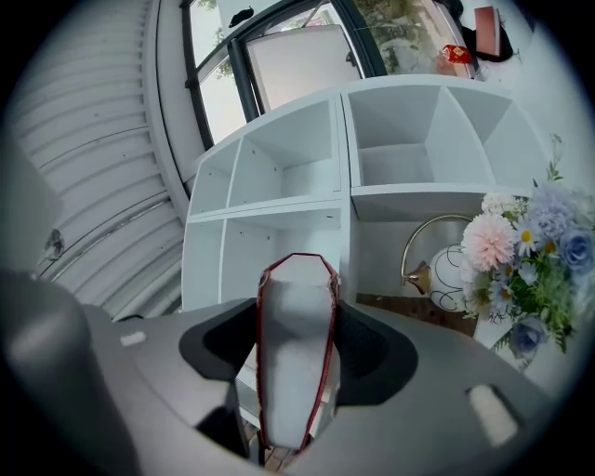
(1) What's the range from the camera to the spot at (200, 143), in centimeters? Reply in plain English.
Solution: The distance between the lens and the spot at (200, 143) is 109.9 centimeters.
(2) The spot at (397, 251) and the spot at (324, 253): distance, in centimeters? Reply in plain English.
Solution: The estimated distance from the spot at (324, 253) to the spot at (397, 251) is 23.0 centimeters.
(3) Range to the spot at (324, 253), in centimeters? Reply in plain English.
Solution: The distance from the camera to the spot at (324, 253) is 46.7 centimeters.
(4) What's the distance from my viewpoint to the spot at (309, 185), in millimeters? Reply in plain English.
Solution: Along the camera's viewing axis, the spot at (309, 185) is 534 millimeters out.
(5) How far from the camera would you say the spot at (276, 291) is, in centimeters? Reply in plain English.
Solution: The spot at (276, 291) sits 8.1 centimeters from the camera.
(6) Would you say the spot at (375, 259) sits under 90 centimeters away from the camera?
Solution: yes
